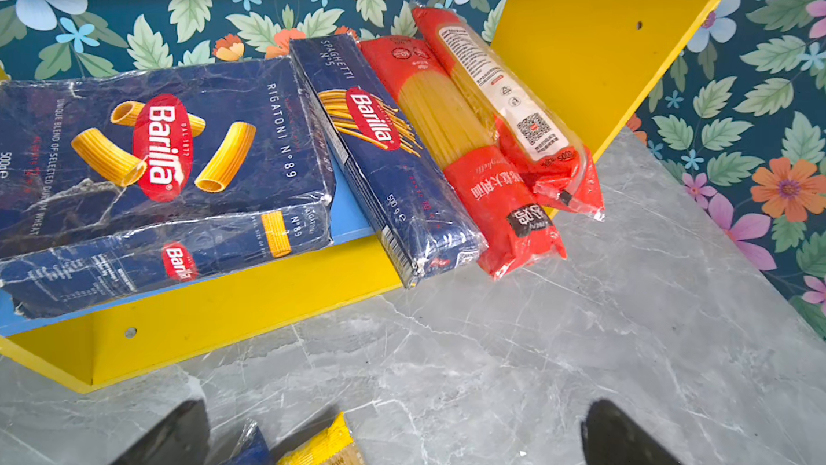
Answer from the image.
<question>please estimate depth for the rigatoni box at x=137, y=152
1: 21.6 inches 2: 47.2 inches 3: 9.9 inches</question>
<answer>3</answer>
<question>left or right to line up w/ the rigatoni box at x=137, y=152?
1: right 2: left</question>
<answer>2</answer>
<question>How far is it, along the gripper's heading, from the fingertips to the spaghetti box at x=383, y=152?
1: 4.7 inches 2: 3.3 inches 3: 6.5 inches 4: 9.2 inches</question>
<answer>4</answer>
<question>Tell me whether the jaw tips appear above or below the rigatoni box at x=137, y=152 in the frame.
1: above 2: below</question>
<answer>2</answer>
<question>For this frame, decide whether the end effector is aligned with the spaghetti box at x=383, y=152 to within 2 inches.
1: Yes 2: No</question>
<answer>1</answer>
